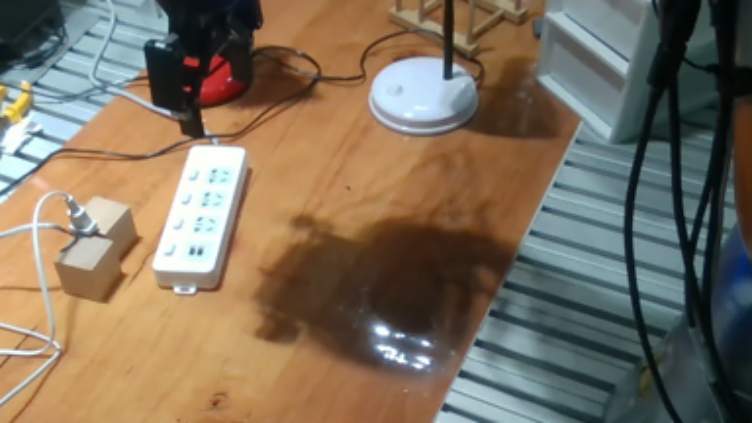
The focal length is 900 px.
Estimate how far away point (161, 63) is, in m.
0.735
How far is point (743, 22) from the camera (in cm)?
50.2
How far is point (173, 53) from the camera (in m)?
0.726
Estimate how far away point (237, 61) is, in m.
0.851
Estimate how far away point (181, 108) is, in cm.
76.1
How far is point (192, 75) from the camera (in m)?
0.768
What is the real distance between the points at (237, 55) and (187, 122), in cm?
9.8
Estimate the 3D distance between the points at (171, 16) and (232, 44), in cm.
10.9
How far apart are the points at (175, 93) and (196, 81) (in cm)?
3.1
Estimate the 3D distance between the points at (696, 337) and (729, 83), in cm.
23.7
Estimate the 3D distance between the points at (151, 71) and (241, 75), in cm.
13.4
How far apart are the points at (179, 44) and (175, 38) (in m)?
0.006
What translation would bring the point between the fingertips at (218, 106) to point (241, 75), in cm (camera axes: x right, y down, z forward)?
2.0, -3.4, 1.9
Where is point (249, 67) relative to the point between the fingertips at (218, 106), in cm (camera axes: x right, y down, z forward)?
2.8, -3.9, 0.9
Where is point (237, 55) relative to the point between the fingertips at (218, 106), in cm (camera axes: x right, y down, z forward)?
1.8, -4.9, 0.4
